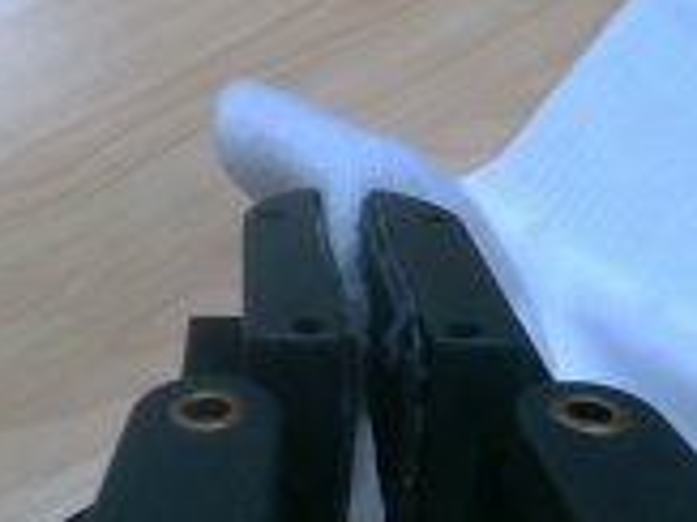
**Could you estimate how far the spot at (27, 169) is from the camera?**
8.7 in

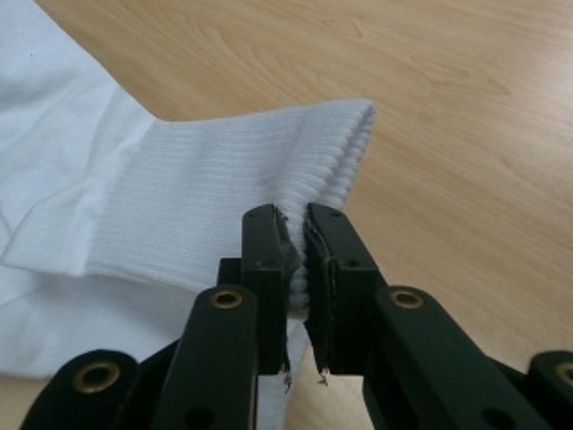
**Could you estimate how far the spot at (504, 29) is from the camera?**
10.4 in

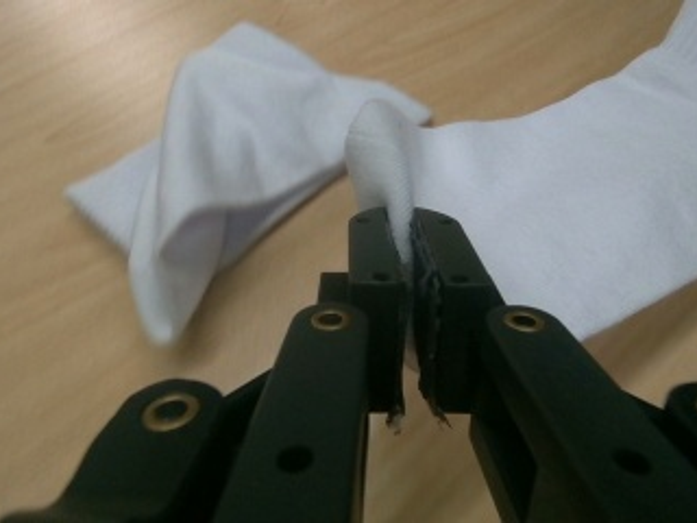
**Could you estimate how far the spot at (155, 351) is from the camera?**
6.5 in

